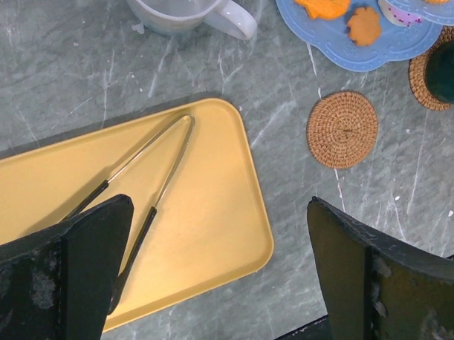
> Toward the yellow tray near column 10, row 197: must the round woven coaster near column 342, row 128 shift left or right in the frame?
Left
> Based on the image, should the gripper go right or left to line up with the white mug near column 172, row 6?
Left
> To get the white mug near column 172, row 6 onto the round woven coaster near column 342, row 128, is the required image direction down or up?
Down
